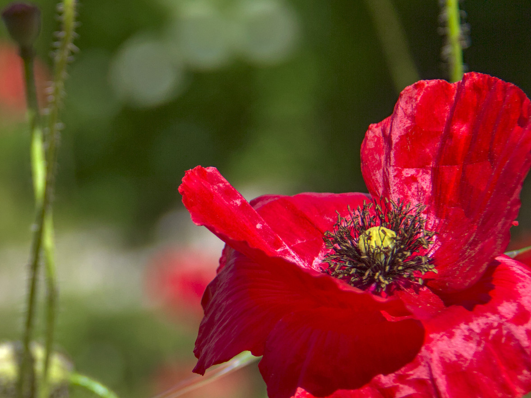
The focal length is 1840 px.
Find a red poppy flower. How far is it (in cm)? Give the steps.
Position in the image: (393, 276)
Opposite edges: (195, 369), (528, 168)
Size in pixels = sqrt((528 - 195)^2 + (369 - 168)^2) = 389 px
Actual size: about 6.7 cm
Depth = focal length * actual size / size in pixels = 1840 * 6.7 / 389 = 31.7 cm
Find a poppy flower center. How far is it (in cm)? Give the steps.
Position in the image: (380, 247)
Opposite edges: (323, 255), (433, 239)
Size in pixels = sqrt((433 - 323)^2 + (255 - 239)^2) = 111 px
Actual size: about 2.0 cm
Depth = focal length * actual size / size in pixels = 1840 * 2.0 / 111 = 33.2 cm
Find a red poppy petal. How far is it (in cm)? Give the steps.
Position in the image: (456, 166)
Opposite edges: (450, 83), (464, 287)
Size in pixels = sqrt((464 - 450)^2 + (287 - 83)^2) = 204 px
Actual size: about 3.7 cm
Depth = focal length * actual size / size in pixels = 1840 * 3.7 / 204 = 33.4 cm
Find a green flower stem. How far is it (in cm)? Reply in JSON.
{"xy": [41, 214], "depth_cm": 34.1}
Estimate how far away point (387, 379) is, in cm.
30.3
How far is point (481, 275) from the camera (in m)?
0.32
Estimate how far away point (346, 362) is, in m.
0.30
